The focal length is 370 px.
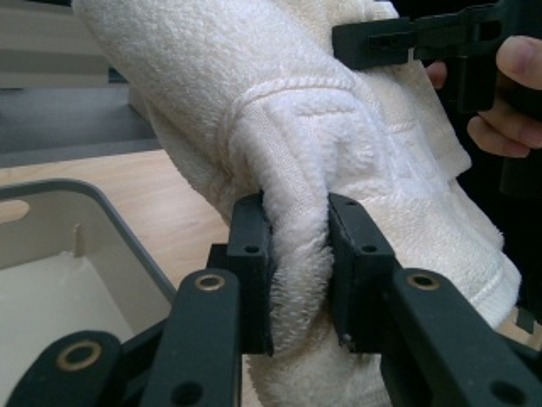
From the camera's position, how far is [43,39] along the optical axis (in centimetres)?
121.4

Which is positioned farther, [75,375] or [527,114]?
[527,114]

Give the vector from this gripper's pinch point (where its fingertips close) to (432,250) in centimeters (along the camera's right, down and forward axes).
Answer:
(5.0, 0.9, 1.5)

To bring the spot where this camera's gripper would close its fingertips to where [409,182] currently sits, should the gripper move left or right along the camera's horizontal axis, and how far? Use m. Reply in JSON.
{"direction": "right", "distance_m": 0.048}

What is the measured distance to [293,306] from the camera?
0.088 m

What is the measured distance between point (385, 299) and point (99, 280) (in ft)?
1.128

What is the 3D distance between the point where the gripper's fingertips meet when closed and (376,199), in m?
0.032

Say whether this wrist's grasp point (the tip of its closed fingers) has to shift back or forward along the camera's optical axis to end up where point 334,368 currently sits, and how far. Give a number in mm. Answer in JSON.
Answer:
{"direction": "back", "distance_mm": 23}

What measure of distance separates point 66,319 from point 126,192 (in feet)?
0.692

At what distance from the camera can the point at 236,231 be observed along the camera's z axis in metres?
0.085

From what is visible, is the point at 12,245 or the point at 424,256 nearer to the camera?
the point at 424,256

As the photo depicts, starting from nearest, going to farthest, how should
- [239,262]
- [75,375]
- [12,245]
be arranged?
1. [75,375]
2. [239,262]
3. [12,245]

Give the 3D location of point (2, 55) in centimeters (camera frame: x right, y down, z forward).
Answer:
(-87.9, -48.6, 116.2)

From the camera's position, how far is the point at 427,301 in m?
0.065

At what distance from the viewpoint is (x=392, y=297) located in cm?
7.1

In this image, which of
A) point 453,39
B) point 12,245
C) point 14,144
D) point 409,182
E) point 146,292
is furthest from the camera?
point 14,144

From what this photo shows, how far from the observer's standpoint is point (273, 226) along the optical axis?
0.094 metres

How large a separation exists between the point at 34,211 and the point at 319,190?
32.6 cm

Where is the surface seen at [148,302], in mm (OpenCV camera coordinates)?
(-99, 80, 291)

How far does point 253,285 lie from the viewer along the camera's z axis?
0.077m

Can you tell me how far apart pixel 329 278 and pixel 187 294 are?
0.039m

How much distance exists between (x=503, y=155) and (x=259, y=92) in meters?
0.174

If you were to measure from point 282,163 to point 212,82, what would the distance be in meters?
0.033

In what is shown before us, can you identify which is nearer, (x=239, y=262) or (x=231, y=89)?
(x=239, y=262)

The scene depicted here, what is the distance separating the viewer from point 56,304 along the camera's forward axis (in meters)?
0.323

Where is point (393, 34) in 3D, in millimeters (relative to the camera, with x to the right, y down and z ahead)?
(64, -88, 193)

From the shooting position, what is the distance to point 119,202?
46.8 centimetres
